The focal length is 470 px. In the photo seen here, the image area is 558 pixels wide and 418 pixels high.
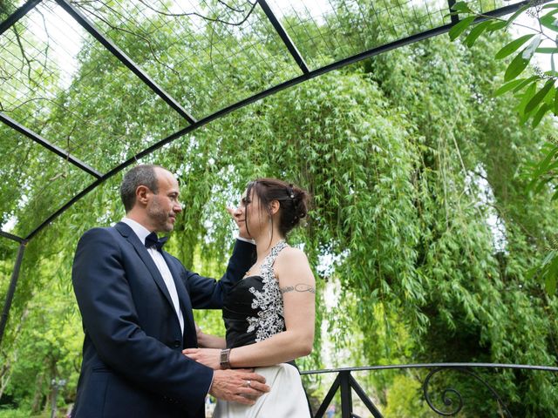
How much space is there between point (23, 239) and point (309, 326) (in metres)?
2.80

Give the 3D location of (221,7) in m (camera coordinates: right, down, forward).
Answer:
(-0.27, -0.96, 2.25)

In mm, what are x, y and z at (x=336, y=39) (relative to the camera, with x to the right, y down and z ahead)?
(262, -766, 2143)

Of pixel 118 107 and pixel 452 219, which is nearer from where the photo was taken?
pixel 118 107

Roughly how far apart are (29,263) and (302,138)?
281 centimetres

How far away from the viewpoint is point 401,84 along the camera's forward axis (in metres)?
5.04

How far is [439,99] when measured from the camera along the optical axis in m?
5.28

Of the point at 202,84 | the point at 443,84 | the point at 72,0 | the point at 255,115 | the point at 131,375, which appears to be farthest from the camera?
the point at 443,84

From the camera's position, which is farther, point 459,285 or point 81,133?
point 459,285

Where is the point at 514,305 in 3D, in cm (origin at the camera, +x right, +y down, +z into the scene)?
(235, 96, 472)

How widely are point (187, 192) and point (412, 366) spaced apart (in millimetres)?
2516

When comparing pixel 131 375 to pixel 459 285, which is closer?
pixel 131 375

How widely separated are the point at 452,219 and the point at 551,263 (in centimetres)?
376

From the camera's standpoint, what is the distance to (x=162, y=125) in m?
2.83

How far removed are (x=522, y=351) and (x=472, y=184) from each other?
1911 mm

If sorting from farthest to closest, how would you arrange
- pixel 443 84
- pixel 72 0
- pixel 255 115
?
pixel 443 84, pixel 255 115, pixel 72 0

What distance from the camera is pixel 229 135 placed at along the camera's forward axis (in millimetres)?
4293

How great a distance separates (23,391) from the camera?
18562 millimetres

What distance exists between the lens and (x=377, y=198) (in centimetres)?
408

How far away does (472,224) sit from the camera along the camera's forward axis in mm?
4680

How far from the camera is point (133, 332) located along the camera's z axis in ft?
4.09

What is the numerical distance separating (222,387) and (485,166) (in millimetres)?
5280

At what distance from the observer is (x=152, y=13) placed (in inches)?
88.6
